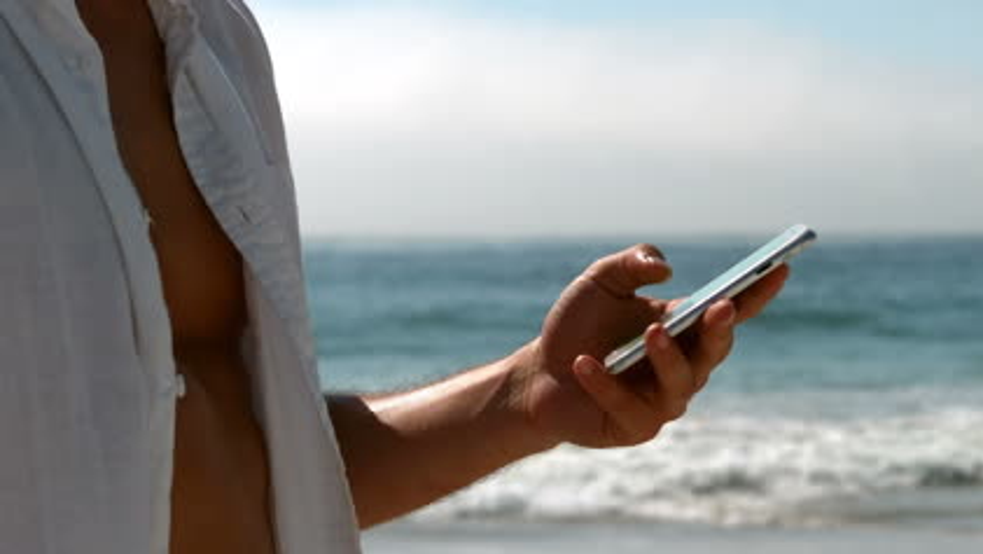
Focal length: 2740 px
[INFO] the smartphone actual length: 0.14 m
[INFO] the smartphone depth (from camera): 1.59 m
